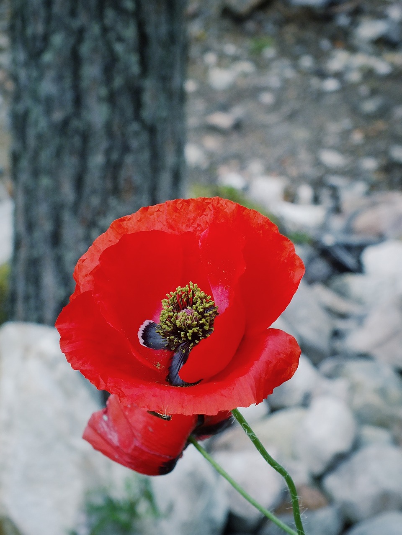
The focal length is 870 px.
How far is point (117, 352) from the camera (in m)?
0.233
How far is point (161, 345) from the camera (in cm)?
25.7
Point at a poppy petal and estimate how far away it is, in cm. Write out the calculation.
Pixel: (230, 383)
Edges: (122, 402), (300, 352)
Apparent span = sqrt((300 - 122)^2 + (402 - 352)^2) = 185 px
True span: about 4.6 cm
Distance = focal length * true span / apparent span = 870 * 4.6 / 185 = 21.6 cm
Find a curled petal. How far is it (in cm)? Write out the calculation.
Pixel: (139, 437)
Edges: (86, 427), (185, 446)
Apparent span = sqrt((185 - 86)^2 + (446 - 427)^2) = 101 px
True span: about 2.9 cm
Distance = focal length * true span / apparent span = 870 * 2.9 / 101 = 25.0 cm
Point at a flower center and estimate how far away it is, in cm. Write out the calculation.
Pixel: (186, 317)
Edges: (171, 349), (200, 289)
Apparent span = sqrt((200 - 171)^2 + (349 - 289)^2) = 67 px
True span: about 1.9 cm
Distance = focal length * true span / apparent span = 870 * 1.9 / 67 = 24.7 cm
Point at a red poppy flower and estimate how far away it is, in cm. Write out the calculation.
Pixel: (193, 315)
Edges: (60, 345), (302, 272)
Apparent span = sqrt((302 - 60)^2 + (345 - 272)^2) = 253 px
True span: about 6.9 cm
Distance = focal length * true span / apparent span = 870 * 6.9 / 253 = 23.7 cm
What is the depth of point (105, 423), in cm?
25.2
